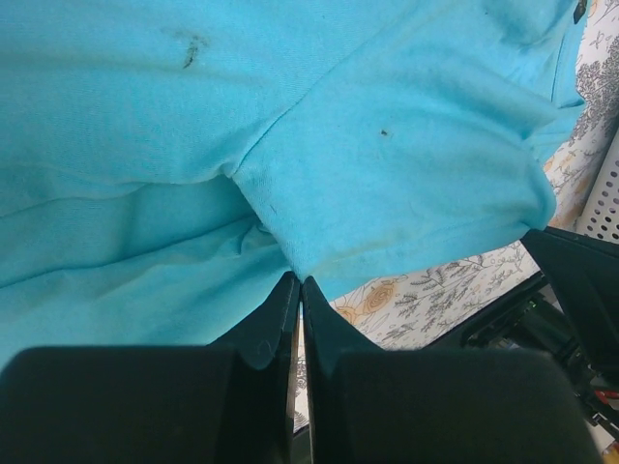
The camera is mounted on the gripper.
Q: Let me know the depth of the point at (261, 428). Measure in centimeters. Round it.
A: 5 cm.
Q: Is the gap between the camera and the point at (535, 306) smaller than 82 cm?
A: Yes.
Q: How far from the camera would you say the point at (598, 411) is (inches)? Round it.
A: 14 in.
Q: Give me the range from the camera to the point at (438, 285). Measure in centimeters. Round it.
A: 31 cm.
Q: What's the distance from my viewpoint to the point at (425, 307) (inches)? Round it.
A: 13 in.
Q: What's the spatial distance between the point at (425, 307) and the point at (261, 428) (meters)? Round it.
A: 0.29 m.
